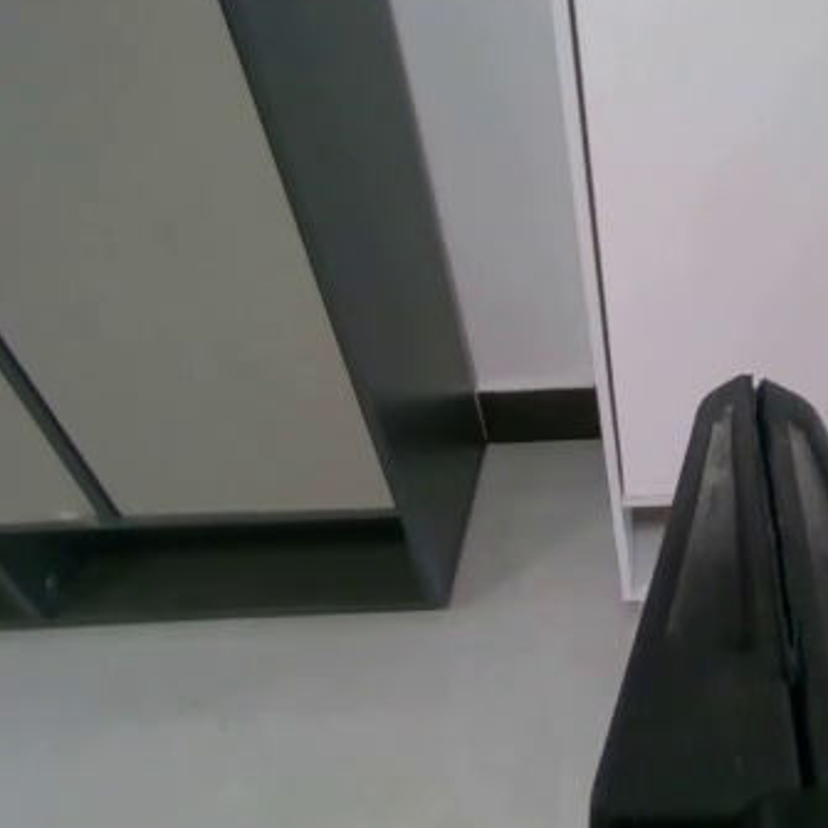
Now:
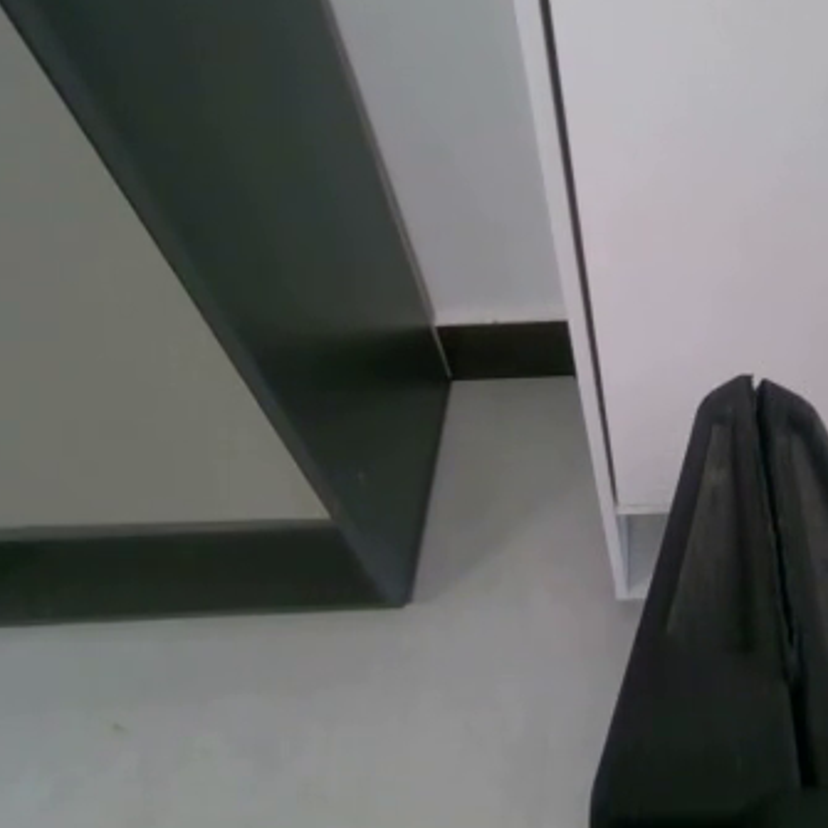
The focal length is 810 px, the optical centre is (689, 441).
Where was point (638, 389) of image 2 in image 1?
[640, 385]
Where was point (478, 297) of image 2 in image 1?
[514, 369]
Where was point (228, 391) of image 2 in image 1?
[334, 386]
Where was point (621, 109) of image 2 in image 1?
[626, 164]
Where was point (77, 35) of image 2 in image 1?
[285, 121]
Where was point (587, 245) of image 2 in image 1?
[602, 263]
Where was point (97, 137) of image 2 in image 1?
[284, 185]
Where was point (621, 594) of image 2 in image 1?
[626, 595]
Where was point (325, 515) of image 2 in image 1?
[389, 506]
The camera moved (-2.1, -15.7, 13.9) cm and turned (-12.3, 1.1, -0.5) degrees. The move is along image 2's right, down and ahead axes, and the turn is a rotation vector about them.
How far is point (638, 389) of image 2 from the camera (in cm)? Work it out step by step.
Same point in image 1: (640, 385)
Lens distortion: small
Without the rotation = (640, 385) rotated by (12.3, -1.1, 0.5) degrees = (623, 204)
Disparity in y = 204 - 389 = -185 px
Pixels from centre = 204 - 441 = -237 px
Depth = (focal length · move down - pixels from centre · move ahead) / disparity = (810 · (-15.7) - (-237) · 13.9) / (-185) = (-12717 - (-3294.3)) / (-185) = -9422.7 / (-185) = 50.9 cm
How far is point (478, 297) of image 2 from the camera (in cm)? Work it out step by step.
Same point in image 1: (514, 369)
Lens distortion: small
Without the rotation = (514, 369) rotated by (12.3, -1.1, 0.5) degrees = (491, 185)
Disparity in y = 185 - 297 = -112 px
Pixels from centre = 185 - 441 = -256 px
Depth = (focal length · move down - pixels from centre · move ahead) / disparity = (810 · (-15.7) - (-256) · 13.9) / (-112) = (-12717 - (-3558.4)) / (-112) = -9158.6 / (-112) = 81.8 cm
